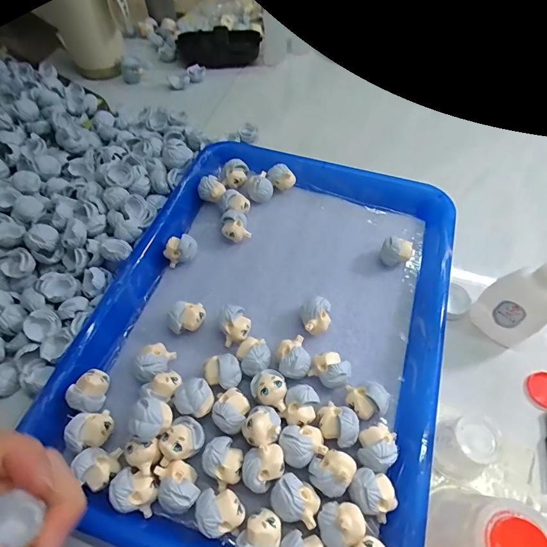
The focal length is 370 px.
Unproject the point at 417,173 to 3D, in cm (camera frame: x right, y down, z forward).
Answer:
(14.8, -10.3, 38.0)

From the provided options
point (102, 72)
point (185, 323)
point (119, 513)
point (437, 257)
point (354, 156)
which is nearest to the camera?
point (119, 513)

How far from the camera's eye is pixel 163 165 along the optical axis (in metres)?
0.376

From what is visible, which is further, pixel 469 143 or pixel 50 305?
pixel 469 143

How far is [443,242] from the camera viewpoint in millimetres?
311

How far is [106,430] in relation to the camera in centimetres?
23.7

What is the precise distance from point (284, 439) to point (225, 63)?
0.472 meters

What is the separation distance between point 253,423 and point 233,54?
0.467 m

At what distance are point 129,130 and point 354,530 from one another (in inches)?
16.35

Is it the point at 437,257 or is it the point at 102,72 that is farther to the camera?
the point at 102,72

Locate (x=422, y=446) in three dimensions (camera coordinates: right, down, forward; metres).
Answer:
(0.092, 0.107, 0.229)

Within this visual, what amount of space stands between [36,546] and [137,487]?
0.069m

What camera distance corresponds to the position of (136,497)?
214 mm

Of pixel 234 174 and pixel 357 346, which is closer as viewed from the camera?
pixel 357 346

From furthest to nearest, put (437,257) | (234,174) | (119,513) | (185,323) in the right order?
(234,174), (437,257), (185,323), (119,513)

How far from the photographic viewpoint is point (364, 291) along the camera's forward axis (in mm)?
309

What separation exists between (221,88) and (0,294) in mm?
346

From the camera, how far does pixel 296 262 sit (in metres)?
0.325

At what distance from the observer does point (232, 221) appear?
32.7cm

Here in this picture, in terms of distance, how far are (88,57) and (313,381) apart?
1.620 feet

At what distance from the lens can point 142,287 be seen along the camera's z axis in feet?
1.005

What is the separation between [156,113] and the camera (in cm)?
43.9

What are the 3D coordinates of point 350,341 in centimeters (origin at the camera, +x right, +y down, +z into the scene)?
(5.9, 5.2, 28.7)
